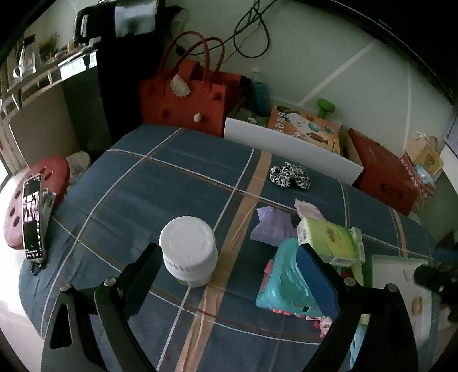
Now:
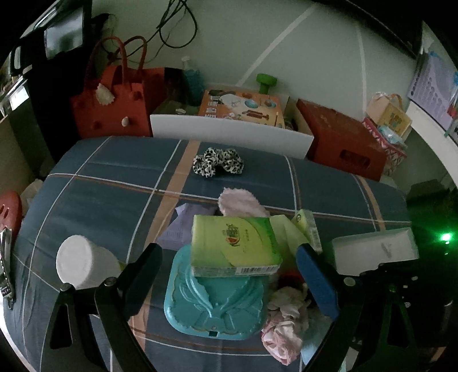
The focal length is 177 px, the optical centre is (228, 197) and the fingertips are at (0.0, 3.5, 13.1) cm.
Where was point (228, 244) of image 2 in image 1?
[329, 240]
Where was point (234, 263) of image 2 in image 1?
[334, 253]
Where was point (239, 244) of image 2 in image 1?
[336, 241]
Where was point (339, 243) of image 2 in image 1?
[375, 259]
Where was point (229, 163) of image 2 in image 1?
[302, 179]
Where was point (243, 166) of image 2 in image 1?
[310, 183]
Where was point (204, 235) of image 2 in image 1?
[314, 232]
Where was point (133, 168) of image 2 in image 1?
[211, 164]
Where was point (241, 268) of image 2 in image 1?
[336, 258]
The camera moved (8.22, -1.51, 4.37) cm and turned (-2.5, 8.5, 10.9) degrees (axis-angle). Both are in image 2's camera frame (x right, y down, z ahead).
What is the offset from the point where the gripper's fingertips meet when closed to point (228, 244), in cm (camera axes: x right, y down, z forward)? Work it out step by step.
Same point in image 1: (329, 240)
Lens distortion: too large to triangulate
Depth by eye ≈ 12.0 cm
Right of the camera = (x - centre x) · depth / focal length = (228 - 228) · 12.0 / 177 = 0.0 cm
Down from the camera = (y - centre y) · depth / focal length = (244 - 197) · 12.0 / 177 = 3.2 cm
From the fingertips = (right, down, depth) - fingertips = (0.0, 3.2, 12.0) - (0.0, 3.5, 13.1) = (0.0, -0.3, -1.1) cm
Between the fingers? yes
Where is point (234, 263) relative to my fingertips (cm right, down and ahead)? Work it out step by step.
Same point in image 1: (334, 253)
Lens distortion: too large to triangulate
Depth by eye ≈ 11.1 cm
Right of the camera ≈ 0.4 cm
Down from the camera ≈ 4.4 cm
From the fingertips = (right, down, depth) - fingertips = (0.4, 4.4, 11.1) - (0.0, 3.5, 13.1) = (0.4, 0.9, -2.0) cm
Between the fingers? yes
